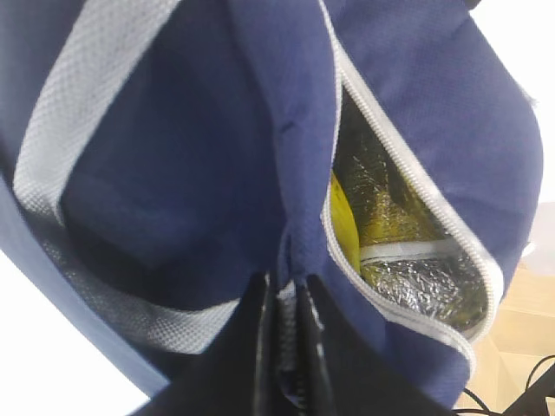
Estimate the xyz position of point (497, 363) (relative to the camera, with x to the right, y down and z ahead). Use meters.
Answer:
(0.739, 0.572, 1.450)

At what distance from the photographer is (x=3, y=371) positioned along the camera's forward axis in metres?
0.232

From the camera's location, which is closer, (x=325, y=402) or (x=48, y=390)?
(x=325, y=402)

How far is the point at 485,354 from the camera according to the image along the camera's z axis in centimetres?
143.4

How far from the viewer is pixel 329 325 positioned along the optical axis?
0.289 feet

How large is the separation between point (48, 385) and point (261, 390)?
22.7cm

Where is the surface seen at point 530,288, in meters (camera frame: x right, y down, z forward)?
(0.907, 0.339, 1.546)

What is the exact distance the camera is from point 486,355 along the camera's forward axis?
1435mm

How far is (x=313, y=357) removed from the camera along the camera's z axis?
77mm

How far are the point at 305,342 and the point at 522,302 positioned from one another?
5.615ft

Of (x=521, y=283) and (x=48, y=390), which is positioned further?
(x=521, y=283)

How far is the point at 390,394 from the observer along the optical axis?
0.215 ft

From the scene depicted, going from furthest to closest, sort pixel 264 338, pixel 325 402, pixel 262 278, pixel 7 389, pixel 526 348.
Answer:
pixel 526 348, pixel 7 389, pixel 262 278, pixel 264 338, pixel 325 402

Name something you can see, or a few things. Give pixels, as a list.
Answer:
- banana [344, 226]
- lunch bag [260, 155]

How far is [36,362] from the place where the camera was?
23.9 centimetres

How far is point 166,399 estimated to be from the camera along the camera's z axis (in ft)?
0.207

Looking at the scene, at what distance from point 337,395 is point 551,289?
1.856m

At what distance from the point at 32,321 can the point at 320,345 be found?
22.0 centimetres
